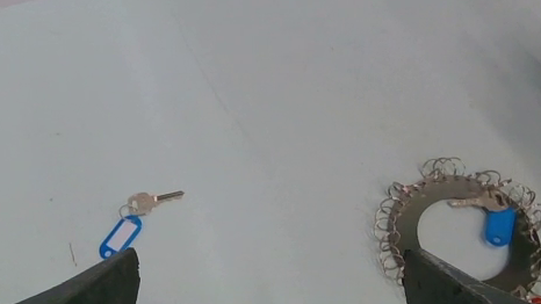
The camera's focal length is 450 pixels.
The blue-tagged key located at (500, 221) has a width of 2.7 centimetres.
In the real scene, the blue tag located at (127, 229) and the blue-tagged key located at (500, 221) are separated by 35.0 centimetres, point to point.
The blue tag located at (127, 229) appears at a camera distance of 42.2 centimetres.
